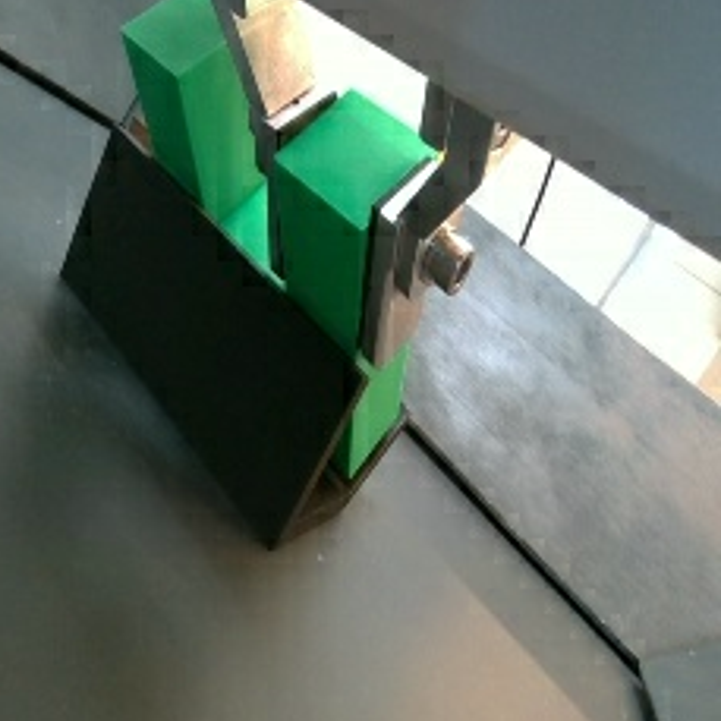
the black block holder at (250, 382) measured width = 0.052 m
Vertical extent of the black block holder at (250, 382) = 0.046 m
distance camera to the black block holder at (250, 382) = 0.152 m
